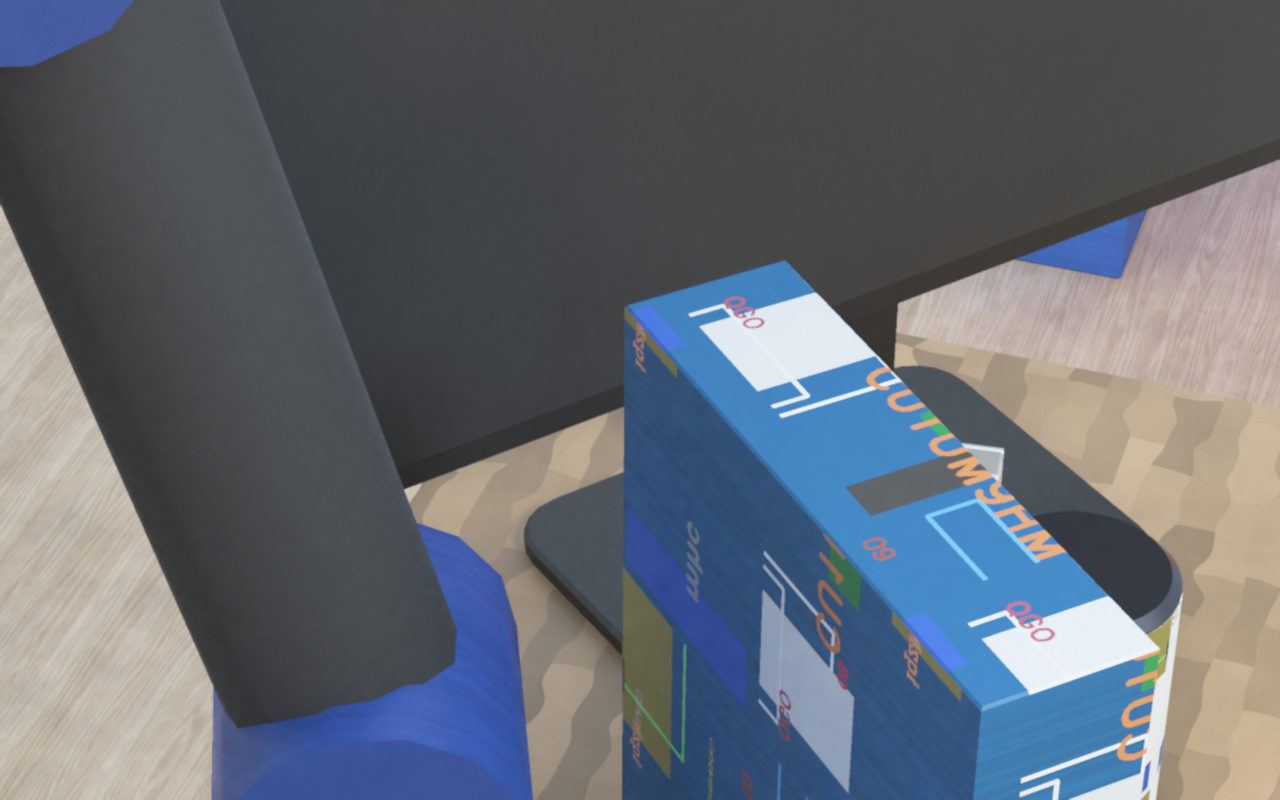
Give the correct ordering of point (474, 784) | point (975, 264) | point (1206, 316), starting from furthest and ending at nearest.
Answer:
point (1206, 316)
point (975, 264)
point (474, 784)

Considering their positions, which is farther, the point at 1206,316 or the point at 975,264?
the point at 1206,316

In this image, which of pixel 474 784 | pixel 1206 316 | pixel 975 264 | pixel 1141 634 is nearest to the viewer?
pixel 1141 634

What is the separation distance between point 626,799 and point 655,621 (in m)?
0.092

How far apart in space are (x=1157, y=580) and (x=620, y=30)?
0.896ft

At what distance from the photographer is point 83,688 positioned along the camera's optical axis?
7.837ft

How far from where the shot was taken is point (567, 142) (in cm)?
120.2

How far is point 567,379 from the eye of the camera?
1.263 m

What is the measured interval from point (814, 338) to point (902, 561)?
0.340 ft

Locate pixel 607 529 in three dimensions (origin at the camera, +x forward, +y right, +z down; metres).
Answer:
(1.406, -0.013, 0.053)

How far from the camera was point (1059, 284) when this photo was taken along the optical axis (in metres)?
2.796

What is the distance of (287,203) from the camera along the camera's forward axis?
0.906 meters

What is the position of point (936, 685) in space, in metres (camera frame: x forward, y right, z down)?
(0.885, 0.076, 0.074)

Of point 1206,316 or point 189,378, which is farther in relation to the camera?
point 1206,316

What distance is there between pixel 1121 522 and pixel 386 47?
0.326 meters

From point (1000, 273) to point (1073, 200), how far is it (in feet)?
4.738

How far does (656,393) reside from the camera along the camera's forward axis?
39.51 inches

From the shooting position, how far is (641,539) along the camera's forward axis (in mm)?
1046

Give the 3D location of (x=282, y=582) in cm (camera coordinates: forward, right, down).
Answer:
(94.1, -9.8, 5.0)

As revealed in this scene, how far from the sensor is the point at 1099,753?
2.945 feet

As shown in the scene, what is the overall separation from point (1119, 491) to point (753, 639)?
0.488 meters

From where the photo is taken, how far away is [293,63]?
1118 mm
